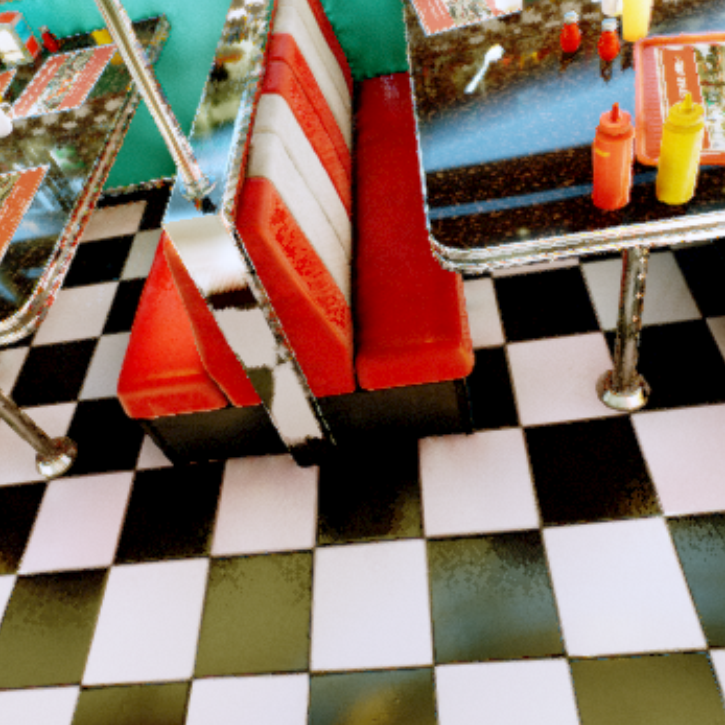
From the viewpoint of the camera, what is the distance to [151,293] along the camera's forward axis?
225 centimetres

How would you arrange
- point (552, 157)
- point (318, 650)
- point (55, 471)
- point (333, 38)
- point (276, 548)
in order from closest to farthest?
point (552, 157)
point (318, 650)
point (276, 548)
point (55, 471)
point (333, 38)

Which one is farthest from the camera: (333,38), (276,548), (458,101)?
(333,38)

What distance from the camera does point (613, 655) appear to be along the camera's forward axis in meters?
1.77

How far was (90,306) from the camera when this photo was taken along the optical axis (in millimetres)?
3000

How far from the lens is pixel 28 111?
7.61ft

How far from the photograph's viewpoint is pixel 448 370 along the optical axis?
1.94m

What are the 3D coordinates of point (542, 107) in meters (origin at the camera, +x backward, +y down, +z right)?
(-1.68, -0.67, 0.47)

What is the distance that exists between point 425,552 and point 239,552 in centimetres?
57

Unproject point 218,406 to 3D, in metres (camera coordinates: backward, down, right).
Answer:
(-2.08, 0.12, -0.44)

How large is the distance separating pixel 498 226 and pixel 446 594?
1.05 m

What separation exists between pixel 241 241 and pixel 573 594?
1269 mm

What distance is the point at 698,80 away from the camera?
1600mm

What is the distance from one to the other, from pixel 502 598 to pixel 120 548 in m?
1.21

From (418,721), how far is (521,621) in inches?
14.0

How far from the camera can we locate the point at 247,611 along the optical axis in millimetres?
2033

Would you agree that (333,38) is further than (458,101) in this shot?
Yes

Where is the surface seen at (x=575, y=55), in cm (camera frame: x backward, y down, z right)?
(-180, -87, 60)

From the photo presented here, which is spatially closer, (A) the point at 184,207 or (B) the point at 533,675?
(A) the point at 184,207

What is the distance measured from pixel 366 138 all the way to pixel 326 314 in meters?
1.08

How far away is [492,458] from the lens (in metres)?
2.15

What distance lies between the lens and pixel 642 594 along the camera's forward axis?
184 cm

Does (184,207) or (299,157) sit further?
(299,157)
